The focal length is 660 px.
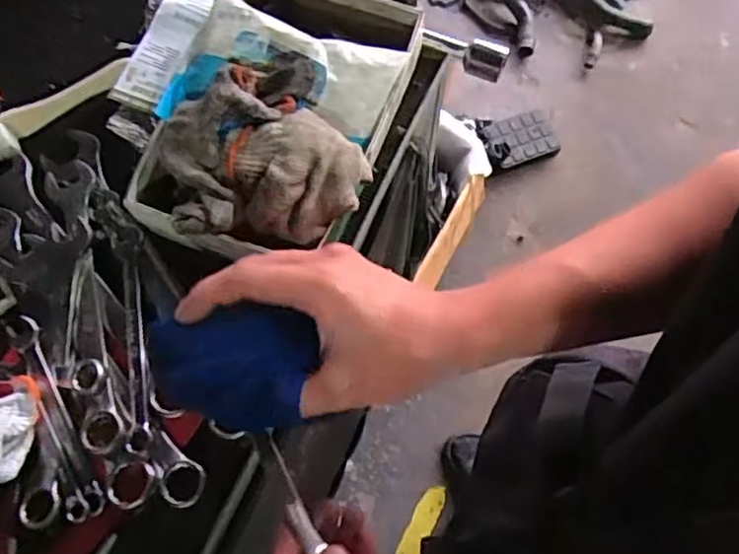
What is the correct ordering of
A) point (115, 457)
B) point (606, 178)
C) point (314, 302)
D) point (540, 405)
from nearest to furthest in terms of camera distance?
1. point (314, 302)
2. point (115, 457)
3. point (540, 405)
4. point (606, 178)

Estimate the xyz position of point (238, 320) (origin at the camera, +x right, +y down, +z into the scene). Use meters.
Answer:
(-0.066, 0.022, 0.334)

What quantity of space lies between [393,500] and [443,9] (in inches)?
49.20

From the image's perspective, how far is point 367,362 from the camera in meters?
0.331

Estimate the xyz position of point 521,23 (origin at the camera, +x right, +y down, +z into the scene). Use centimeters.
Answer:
(39.8, -66.5, 173.0)

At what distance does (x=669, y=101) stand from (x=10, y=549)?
169.5cm

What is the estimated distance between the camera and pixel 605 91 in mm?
1683

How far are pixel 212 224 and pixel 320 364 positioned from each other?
0.471 ft

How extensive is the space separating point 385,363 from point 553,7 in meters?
1.664

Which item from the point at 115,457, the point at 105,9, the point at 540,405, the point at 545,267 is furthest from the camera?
the point at 105,9

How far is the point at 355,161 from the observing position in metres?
0.433

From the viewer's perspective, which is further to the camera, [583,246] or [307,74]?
[307,74]

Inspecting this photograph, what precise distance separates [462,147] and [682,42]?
777mm

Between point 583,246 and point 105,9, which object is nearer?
point 583,246

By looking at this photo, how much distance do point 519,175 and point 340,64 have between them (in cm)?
116.9

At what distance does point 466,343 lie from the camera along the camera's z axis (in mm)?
344

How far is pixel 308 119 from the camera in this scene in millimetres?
436

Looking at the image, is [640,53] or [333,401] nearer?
[333,401]

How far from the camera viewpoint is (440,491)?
135.1 centimetres

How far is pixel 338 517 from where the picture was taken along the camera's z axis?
0.368m

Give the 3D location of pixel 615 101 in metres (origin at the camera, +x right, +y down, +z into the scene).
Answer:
(0.617, -0.442, 1.658)

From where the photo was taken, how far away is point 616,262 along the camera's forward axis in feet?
1.193

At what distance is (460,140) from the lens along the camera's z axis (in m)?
1.377
